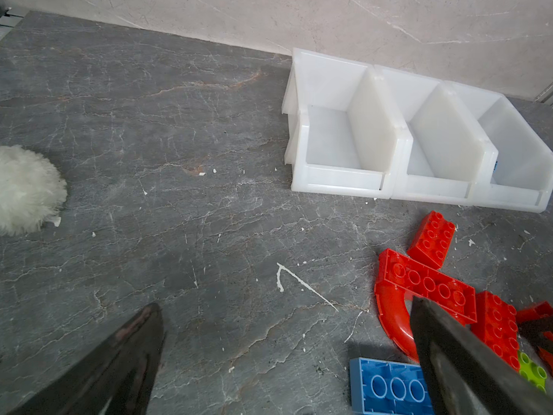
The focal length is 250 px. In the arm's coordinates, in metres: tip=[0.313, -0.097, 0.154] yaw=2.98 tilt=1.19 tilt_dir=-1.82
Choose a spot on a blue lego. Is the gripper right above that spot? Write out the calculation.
Blue lego: pixel (388, 385)
Going straight down, the gripper lands at: (249, 371)
Error right in the image ≈ 0.105 m
Error up in the image ≈ -0.009 m
Image right, in the arm's axes = (cos(yaw), sin(yaw)) = (cos(2.98), sin(2.98)) = (-0.987, 0.161)
Image up, in the arm's axes = (-sin(yaw), cos(yaw)) = (-0.161, -0.987)
Move = error right × image right + error up × image up = 0.105 × (-0.987, 0.161) + (-0.009) × (-0.161, -0.987) = (-0.102, 0.026) m
Target = tip + move = (0.313, -0.097) + (-0.102, 0.026) = (0.211, -0.071) m
Length of the move = √((-0.102)² + 0.026²) = 0.105 m
Lined up (within 0.02 m)? 0.105 ≥ 0.02, so no
